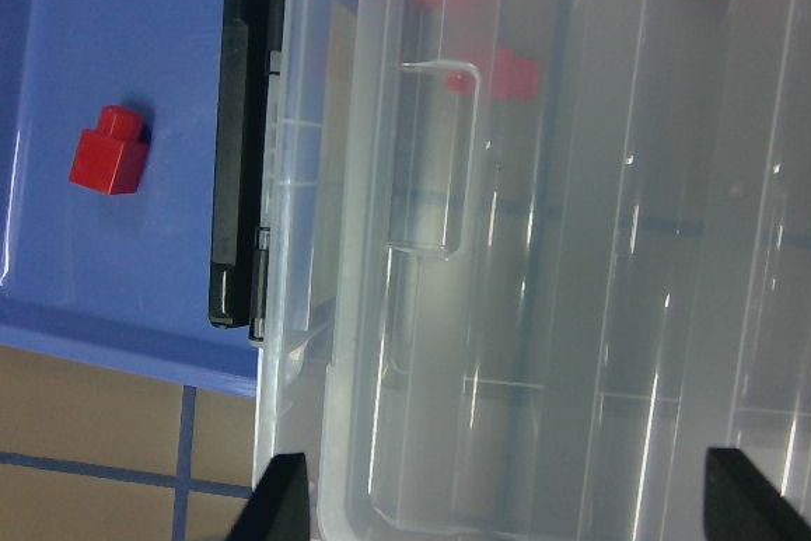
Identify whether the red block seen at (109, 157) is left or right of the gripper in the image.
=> left
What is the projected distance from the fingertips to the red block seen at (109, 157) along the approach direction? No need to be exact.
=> 28 cm
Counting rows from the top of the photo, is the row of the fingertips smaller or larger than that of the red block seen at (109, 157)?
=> larger
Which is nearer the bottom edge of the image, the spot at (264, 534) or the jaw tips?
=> the spot at (264, 534)
